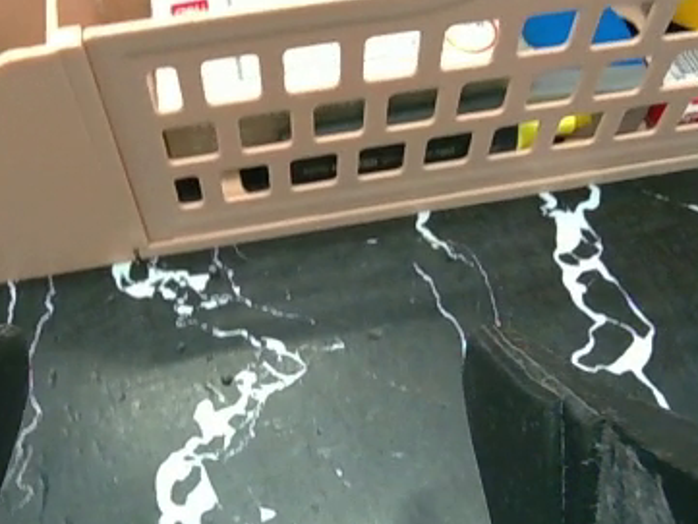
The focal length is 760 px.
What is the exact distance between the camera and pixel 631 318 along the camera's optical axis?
0.234 m

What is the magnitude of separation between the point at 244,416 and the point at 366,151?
3.39 inches

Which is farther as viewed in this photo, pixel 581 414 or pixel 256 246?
pixel 256 246

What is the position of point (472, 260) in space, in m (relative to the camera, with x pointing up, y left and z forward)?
(0.001, -0.039, 0.244)

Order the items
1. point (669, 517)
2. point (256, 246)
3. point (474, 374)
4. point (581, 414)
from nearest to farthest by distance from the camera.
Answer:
point (669, 517)
point (581, 414)
point (474, 374)
point (256, 246)

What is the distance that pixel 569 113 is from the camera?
229mm

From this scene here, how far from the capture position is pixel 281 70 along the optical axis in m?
0.189

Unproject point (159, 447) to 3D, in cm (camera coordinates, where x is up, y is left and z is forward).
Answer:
(-5.1, 5.3, 20.8)

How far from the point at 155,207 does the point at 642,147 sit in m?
0.156

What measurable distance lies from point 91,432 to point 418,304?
10.3 cm

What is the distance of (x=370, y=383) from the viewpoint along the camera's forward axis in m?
0.220

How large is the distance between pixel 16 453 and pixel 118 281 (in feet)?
0.196

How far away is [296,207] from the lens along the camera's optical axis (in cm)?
23.8

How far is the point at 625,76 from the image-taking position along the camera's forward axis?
0.745 ft

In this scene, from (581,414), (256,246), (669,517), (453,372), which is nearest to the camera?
(669,517)

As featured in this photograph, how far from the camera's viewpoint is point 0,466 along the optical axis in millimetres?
130

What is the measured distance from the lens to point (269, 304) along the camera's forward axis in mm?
233

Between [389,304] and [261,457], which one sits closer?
[261,457]

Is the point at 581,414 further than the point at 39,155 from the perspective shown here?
No

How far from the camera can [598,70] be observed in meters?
0.216

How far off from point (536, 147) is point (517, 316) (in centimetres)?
5.3

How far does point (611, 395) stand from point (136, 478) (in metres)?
0.139

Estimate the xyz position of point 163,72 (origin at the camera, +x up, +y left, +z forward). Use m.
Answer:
(0.049, 0.048, 0.194)
